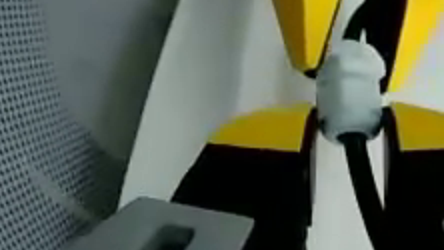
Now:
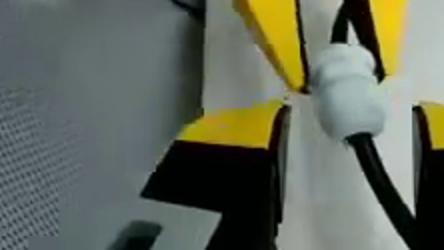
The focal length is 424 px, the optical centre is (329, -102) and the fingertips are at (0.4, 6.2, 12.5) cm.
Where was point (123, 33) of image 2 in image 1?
out of view
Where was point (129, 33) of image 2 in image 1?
out of view
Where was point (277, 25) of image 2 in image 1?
[318, 0]
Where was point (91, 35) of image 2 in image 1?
out of view
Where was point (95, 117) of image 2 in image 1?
[58, 6]
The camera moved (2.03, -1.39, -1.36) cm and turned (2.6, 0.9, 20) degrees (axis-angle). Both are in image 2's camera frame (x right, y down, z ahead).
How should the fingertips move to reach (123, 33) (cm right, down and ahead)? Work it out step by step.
Match in image 1: out of view, so can't triangulate
Depth by eye: about 24.8 cm
Right of the camera: about -13.8 cm
Down from the camera: about 8.9 cm
Offset = (right, down, depth) - fingertips = (-13.8, 8.9, 24.8) - (0.4, 6.2, 12.5) = (-14.2, 2.7, 12.3) cm
Is that point where the fingertips would close? no
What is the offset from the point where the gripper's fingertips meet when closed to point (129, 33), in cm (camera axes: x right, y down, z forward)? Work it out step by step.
Match in image 1: out of view, so can't triangulate
Depth by eye: about 25.3 cm
Right of the camera: about -13.5 cm
Down from the camera: about 9.1 cm
Offset = (right, down, depth) - fingertips = (-13.5, 9.1, 25.3) - (0.4, 6.2, 12.5) = (-13.9, 2.9, 12.8) cm
Is that point where the fingertips would close? no
